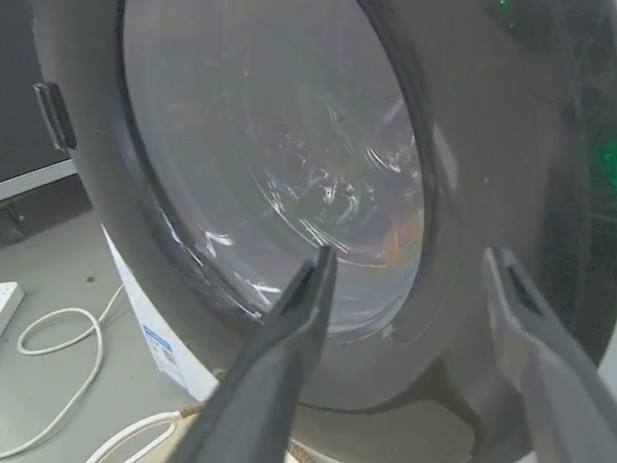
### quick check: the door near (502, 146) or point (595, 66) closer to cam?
point (595, 66)

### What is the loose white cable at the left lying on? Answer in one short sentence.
The white cable is lying on the grey floor.

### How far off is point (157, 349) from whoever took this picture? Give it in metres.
0.680 meters

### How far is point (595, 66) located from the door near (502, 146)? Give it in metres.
0.042 meters

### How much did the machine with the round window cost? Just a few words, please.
Can't tell from a photo.

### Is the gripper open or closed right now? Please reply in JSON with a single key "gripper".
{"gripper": "open"}

